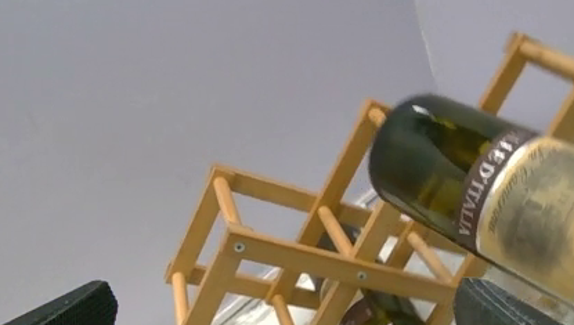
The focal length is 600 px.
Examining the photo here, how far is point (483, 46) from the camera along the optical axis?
2.724 feet

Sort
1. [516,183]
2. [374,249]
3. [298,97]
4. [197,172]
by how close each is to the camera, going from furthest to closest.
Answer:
[298,97] > [197,172] > [374,249] > [516,183]

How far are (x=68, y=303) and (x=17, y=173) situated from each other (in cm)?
52.0

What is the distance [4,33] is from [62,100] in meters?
0.08

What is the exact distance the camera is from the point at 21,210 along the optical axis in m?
0.60

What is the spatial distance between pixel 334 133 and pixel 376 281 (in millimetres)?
383

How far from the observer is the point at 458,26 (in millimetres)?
847

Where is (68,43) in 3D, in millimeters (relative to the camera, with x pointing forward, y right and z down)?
(604, -212, -114)

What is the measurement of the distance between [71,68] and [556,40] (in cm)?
56.4

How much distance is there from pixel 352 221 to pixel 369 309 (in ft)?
0.38

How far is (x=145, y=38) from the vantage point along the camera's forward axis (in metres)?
0.65

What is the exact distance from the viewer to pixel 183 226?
713 millimetres

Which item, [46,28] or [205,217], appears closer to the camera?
[205,217]

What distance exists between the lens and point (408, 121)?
344 millimetres

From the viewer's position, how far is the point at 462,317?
0.14m

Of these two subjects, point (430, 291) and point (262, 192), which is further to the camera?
point (262, 192)

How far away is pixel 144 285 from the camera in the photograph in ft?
2.28

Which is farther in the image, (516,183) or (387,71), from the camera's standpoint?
(387,71)

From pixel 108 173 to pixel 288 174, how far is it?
0.793 ft

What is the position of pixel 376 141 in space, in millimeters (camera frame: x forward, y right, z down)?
(355, 53, -12)

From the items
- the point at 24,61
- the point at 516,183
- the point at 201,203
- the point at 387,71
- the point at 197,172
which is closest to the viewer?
the point at 516,183

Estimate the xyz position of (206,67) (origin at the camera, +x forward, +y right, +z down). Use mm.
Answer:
(698, -90, -107)

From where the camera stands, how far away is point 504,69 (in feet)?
1.81
